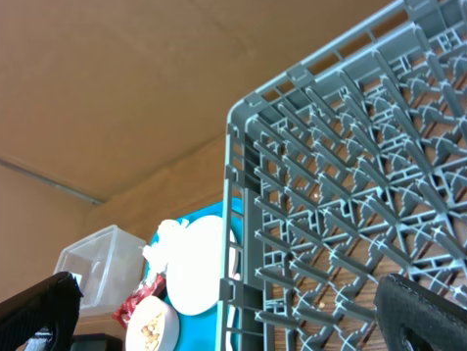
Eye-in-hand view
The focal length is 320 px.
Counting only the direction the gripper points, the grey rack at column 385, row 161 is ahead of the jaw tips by 0.33 meters.
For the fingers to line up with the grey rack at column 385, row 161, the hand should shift 0.21 meters to the right.
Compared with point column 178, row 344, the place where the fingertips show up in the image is higher.
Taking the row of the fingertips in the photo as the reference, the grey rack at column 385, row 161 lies above it.
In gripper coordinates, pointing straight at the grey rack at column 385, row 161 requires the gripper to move down.
